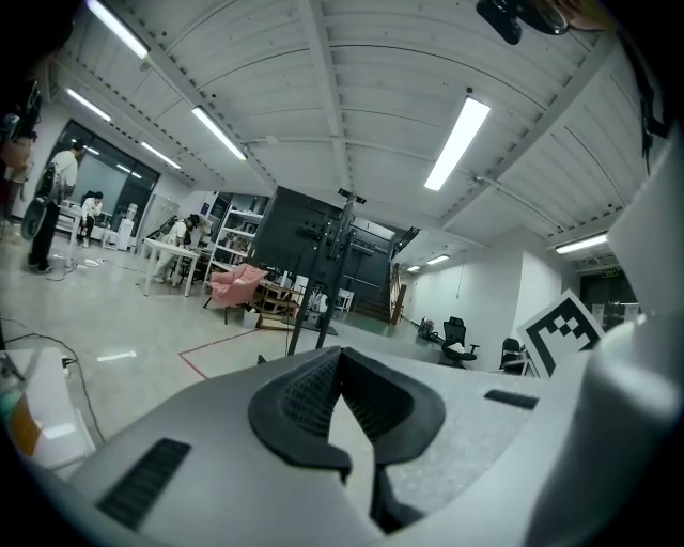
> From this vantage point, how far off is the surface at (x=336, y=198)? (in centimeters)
approx. 337.2 centimeters
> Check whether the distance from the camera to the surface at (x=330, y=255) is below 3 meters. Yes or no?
yes
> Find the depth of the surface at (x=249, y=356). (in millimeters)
approx. 1468 millimeters
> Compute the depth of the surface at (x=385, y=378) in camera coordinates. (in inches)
approx. 2.7 inches
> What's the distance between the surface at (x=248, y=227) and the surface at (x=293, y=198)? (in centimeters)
approx. 297.4 centimeters
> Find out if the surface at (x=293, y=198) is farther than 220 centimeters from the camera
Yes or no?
no
